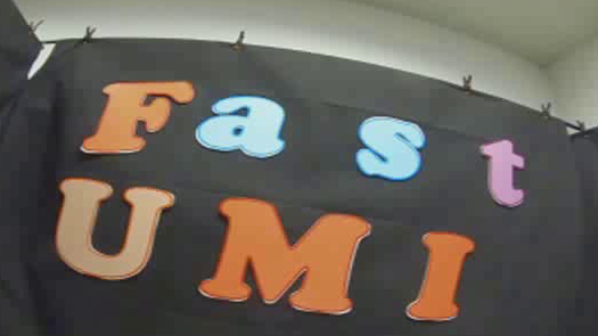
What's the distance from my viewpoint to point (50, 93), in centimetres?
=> It's roughly 101.7 cm from the lens.
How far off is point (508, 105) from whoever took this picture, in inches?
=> Estimated at 49.5 in.
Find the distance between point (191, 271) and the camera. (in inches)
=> Maybe 31.5 in.
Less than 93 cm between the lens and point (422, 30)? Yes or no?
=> no
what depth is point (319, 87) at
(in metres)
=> Depth: 1.119 m.
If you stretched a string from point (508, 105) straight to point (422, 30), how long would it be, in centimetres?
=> The distance is about 85.1 cm.
